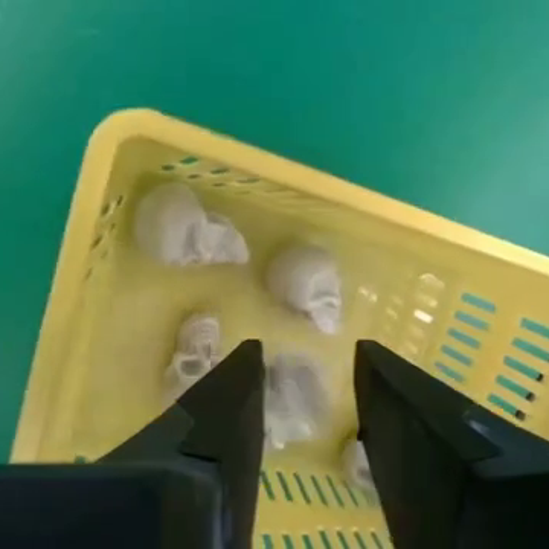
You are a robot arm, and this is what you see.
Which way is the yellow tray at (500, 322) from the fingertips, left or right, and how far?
My estimate is 71 millimeters right.
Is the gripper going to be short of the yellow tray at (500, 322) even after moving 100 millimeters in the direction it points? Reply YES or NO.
NO
